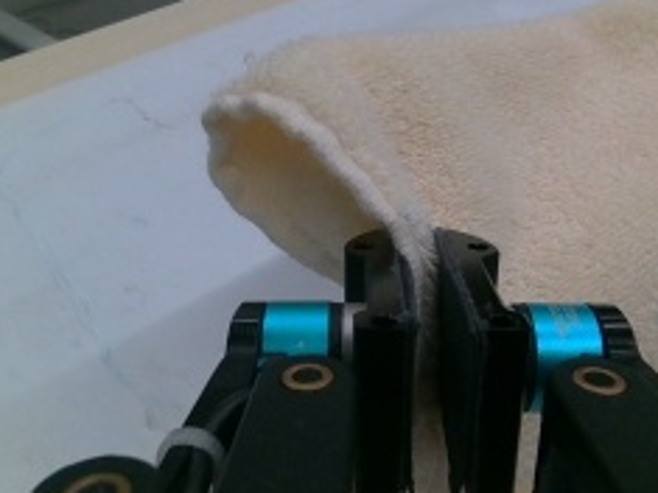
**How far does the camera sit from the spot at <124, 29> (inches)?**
About 14.1 inches.

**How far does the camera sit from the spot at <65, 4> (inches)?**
About 67.4 inches.

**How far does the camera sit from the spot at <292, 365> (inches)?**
About 2.9 inches.

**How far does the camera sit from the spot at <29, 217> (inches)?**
About 9.8 inches.

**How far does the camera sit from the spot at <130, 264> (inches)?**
About 9.0 inches.

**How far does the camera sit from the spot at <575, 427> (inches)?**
About 2.5 inches.

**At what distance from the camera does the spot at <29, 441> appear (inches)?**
About 7.2 inches.

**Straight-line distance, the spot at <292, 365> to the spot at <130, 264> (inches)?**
About 6.7 inches.

